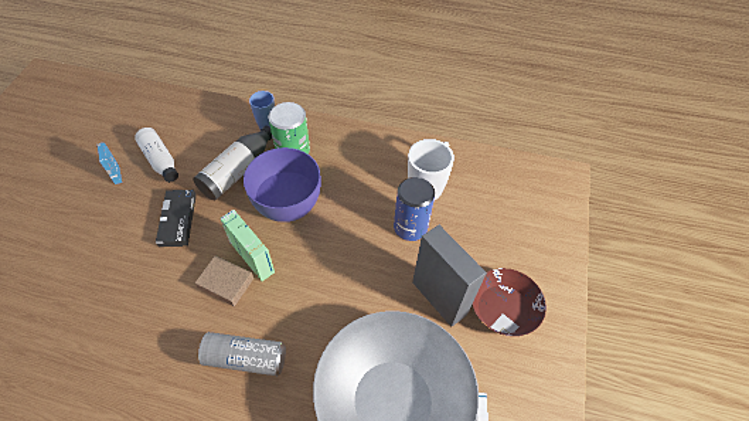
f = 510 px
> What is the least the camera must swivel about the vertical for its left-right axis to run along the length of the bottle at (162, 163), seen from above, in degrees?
54 degrees
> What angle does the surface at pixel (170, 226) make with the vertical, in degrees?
90 degrees
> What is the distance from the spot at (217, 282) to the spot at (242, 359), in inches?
6.4 inches
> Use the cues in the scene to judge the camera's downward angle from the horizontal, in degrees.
56 degrees
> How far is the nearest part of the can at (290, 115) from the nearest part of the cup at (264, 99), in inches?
1.3 inches
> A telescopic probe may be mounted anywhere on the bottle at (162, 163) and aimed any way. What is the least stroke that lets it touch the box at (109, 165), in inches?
2.2 inches
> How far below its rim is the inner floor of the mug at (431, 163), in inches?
3.6 inches
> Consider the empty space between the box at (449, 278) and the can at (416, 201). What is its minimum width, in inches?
2.6 inches
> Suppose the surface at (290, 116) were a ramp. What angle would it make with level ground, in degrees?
1 degree
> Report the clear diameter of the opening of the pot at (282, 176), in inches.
5.6 inches
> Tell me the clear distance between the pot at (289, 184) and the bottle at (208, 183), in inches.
0.9 inches
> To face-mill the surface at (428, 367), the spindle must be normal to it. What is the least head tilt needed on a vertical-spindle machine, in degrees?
38 degrees
